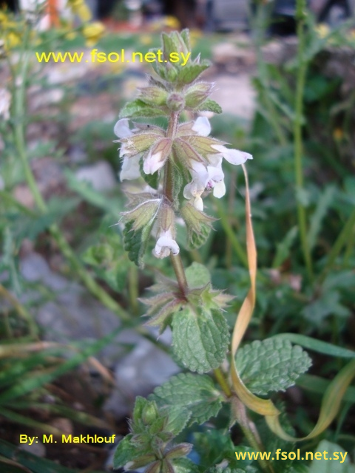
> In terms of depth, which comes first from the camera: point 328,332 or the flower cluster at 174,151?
the flower cluster at 174,151
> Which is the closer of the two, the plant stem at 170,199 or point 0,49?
the plant stem at 170,199
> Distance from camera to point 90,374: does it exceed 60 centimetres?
no
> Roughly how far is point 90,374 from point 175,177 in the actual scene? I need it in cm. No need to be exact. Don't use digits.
fifteen centimetres
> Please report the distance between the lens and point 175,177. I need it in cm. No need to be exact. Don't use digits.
twenty-three centimetres
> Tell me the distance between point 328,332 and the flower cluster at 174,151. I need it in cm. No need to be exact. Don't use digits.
fifteen centimetres
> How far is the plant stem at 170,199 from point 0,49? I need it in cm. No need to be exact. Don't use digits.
fourteen centimetres
